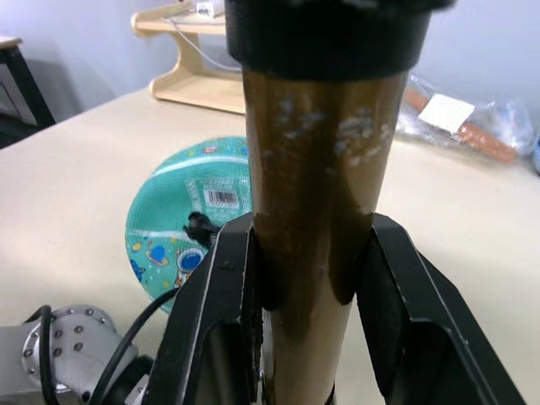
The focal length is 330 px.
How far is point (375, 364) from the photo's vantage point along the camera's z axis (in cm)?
7.1

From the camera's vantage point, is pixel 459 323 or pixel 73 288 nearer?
pixel 459 323

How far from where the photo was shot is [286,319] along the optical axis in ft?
0.269

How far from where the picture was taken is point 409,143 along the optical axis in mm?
531

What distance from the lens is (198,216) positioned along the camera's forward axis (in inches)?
8.80

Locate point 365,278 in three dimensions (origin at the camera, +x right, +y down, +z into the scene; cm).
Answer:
(2.2, 1.8, 7.7)

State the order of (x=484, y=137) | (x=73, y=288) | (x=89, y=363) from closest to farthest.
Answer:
1. (x=89, y=363)
2. (x=73, y=288)
3. (x=484, y=137)

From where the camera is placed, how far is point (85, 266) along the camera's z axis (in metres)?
0.364

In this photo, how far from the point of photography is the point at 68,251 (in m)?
0.383

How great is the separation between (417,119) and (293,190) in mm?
540

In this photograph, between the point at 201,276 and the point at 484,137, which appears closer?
the point at 201,276

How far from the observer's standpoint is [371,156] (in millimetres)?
58

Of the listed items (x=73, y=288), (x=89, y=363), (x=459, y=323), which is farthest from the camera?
(x=73, y=288)

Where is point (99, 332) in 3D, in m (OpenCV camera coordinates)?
(-0.118, 0.091, 0.224)

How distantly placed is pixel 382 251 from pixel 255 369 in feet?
0.115

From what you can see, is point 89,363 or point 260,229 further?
point 89,363

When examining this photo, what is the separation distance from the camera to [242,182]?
0.759 feet

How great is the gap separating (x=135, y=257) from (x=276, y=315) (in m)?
0.200

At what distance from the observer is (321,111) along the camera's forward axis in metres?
0.054

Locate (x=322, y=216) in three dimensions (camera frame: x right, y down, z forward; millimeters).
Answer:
(10, 3, 61)

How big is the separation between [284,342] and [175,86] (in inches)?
30.10

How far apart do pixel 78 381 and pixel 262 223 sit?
210mm
